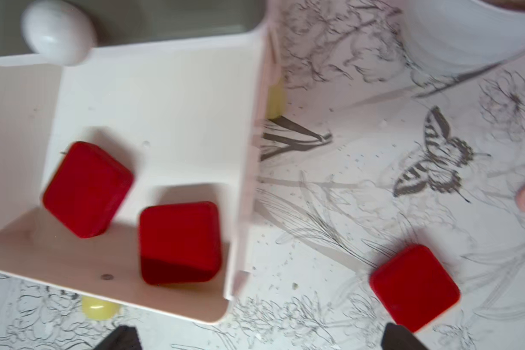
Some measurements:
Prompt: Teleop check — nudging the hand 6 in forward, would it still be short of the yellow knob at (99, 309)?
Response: No

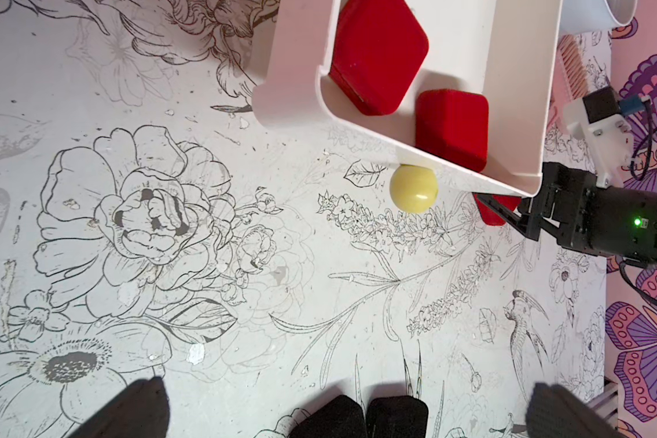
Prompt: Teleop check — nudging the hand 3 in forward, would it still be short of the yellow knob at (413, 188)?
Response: Yes

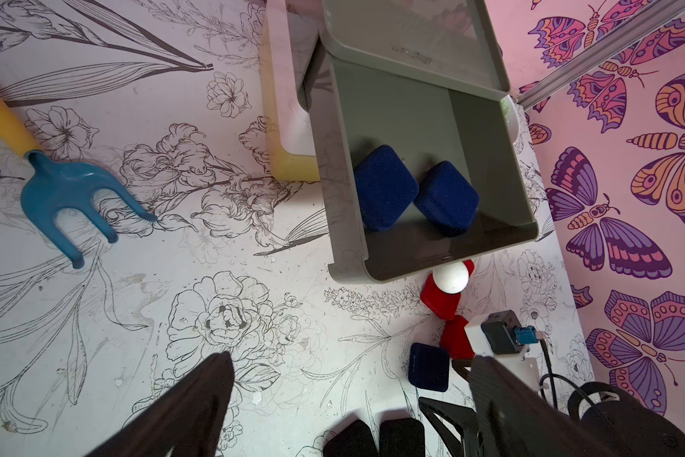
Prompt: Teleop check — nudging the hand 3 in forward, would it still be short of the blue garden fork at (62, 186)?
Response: Yes

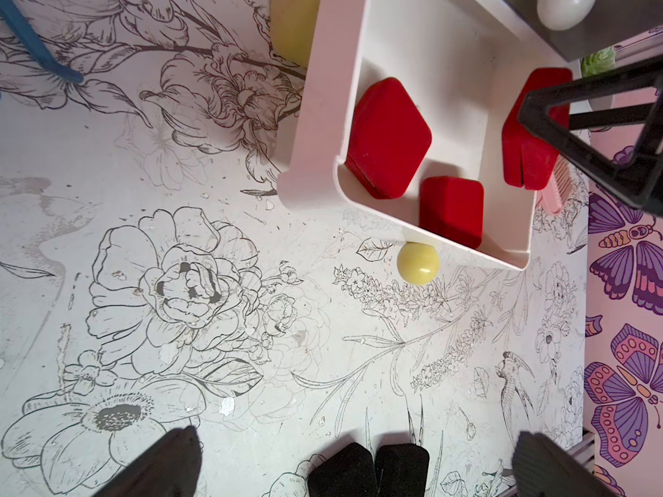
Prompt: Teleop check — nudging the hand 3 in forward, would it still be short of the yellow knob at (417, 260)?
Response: Yes

